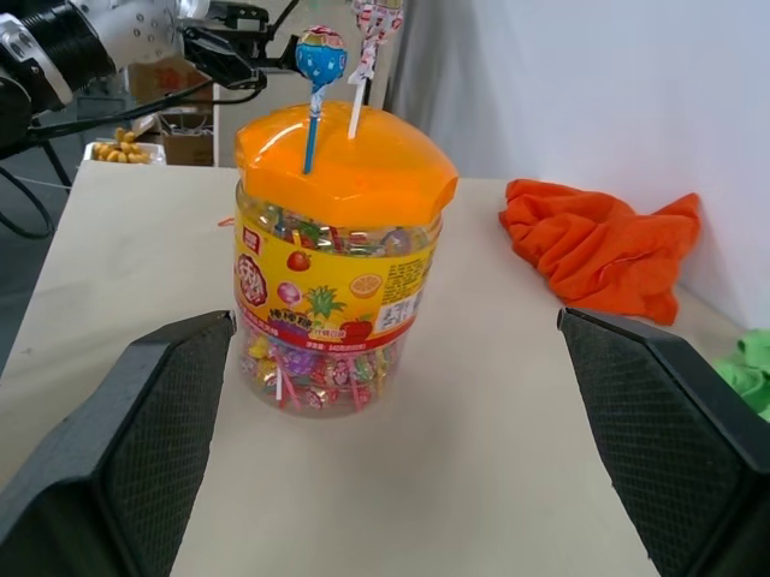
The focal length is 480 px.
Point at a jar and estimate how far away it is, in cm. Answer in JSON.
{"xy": [335, 241], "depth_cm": 28.8}
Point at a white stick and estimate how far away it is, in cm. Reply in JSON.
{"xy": [362, 84], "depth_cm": 26.2}
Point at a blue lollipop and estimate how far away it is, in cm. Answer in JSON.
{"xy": [321, 57], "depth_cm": 23.0}
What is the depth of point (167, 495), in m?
0.069
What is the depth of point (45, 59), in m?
0.315
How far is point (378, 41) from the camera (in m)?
0.255
